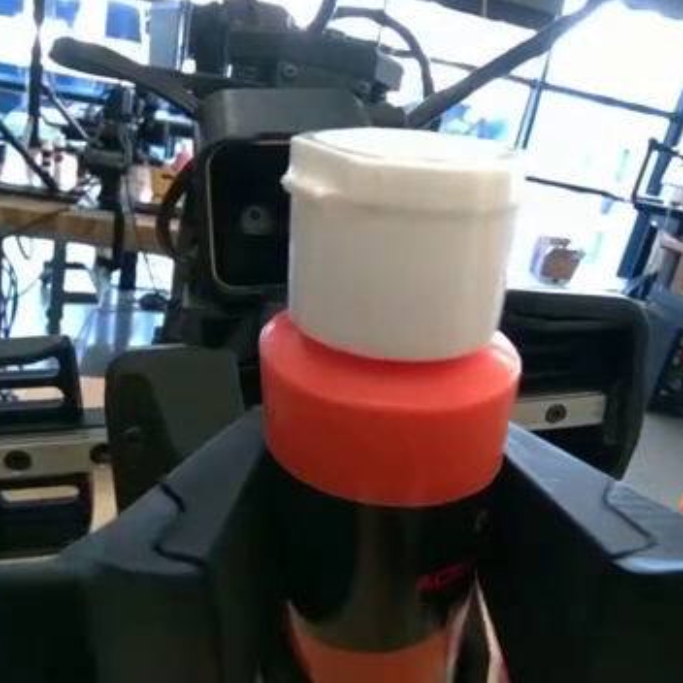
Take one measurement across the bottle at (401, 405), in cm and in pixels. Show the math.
Real size ~ 3.0 cm
Edge pixels: (264, 405), (511, 405)
Apparent size = 511 - 264 = 247 px
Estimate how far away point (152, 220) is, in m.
1.513
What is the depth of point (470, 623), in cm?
9.3
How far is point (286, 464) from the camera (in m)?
0.079
